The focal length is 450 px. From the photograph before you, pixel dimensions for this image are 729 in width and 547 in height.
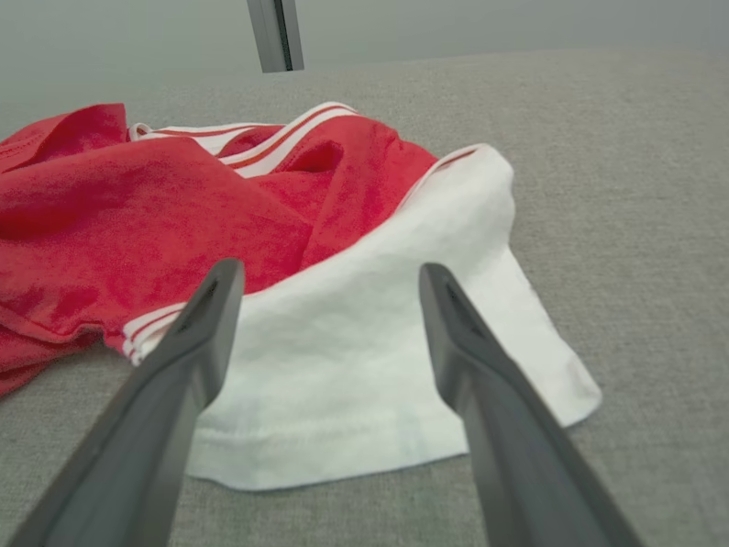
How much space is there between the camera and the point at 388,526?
127 mm

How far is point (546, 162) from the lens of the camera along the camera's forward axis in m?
0.234

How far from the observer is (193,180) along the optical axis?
0.532ft

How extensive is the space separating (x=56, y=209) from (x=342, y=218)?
0.106 m

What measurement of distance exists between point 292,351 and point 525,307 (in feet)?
0.281

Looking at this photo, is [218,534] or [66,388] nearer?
[218,534]

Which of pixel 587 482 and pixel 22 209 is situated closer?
pixel 587 482

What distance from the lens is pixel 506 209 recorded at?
0.564ft

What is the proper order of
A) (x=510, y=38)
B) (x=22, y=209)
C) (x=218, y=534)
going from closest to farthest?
(x=218, y=534), (x=22, y=209), (x=510, y=38)

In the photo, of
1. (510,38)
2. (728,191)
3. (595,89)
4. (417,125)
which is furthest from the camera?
(510,38)

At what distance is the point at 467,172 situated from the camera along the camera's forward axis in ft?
0.567

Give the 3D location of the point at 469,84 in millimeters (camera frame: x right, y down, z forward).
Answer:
(74, -133, 314)

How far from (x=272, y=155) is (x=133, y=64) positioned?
56.7 centimetres

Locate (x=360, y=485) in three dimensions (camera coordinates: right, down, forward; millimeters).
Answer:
(-1, 62, 134)

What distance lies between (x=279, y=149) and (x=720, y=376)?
0.638 feet

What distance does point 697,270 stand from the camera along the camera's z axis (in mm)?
182

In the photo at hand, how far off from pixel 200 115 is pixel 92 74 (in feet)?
1.611

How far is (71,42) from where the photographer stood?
0.602 meters

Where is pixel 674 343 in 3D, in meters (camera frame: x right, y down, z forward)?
(0.107, 0.024, 0.161)

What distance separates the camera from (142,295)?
6.10 inches

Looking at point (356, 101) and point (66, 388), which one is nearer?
point (66, 388)

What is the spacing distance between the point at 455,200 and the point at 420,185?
2.1cm

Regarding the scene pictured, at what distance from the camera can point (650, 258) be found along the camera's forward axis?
187 mm
